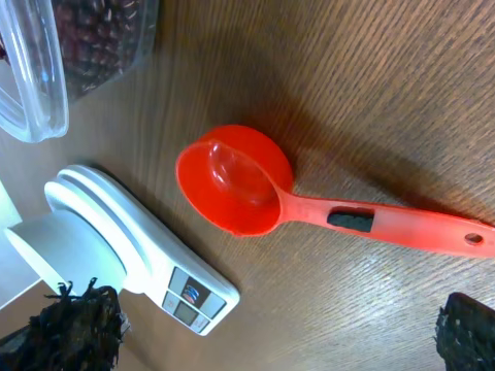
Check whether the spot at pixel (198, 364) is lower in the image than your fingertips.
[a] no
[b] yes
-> b
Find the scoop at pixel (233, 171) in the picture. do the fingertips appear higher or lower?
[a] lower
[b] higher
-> a
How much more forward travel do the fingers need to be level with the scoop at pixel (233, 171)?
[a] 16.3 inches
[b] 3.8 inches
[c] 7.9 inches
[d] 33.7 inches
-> b
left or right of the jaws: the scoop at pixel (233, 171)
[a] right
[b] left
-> b
